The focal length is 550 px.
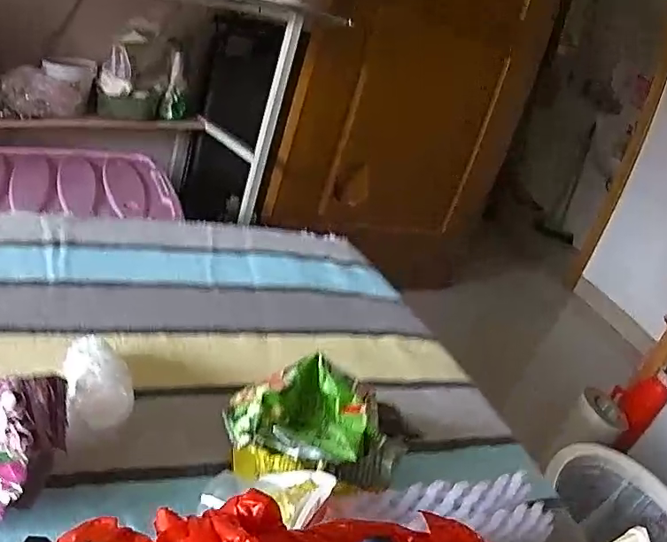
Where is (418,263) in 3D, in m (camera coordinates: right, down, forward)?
(0.271, -0.031, 1.736)

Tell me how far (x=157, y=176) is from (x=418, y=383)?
0.853m

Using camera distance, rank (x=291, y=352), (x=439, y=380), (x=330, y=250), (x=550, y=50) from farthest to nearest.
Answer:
(x=550, y=50) > (x=330, y=250) > (x=439, y=380) > (x=291, y=352)

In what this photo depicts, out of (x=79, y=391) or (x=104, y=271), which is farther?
(x=104, y=271)

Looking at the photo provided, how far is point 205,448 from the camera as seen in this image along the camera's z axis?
234 millimetres

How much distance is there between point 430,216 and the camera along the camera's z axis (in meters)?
1.650

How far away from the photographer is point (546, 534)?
21.6 centimetres

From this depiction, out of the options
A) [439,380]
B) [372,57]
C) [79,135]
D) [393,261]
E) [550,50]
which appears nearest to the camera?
[439,380]

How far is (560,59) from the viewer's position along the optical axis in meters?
3.047

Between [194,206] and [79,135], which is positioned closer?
[79,135]

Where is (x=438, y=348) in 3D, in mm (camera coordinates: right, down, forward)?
(79, 54, 399)

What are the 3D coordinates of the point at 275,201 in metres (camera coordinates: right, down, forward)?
(-0.133, -0.169, 1.315)

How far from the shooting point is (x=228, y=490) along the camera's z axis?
0.213m

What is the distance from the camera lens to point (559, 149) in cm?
344.9

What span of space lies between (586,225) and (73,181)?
137.18 inches

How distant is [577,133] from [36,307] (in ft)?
12.686

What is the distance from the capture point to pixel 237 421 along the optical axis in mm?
194

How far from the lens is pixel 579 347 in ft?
6.619

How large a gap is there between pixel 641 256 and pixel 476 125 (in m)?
1.368

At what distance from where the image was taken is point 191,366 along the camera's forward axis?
0.282m

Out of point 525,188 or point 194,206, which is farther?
point 525,188

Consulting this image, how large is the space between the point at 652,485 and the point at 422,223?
4.120 ft

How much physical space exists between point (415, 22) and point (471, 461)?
1.211m
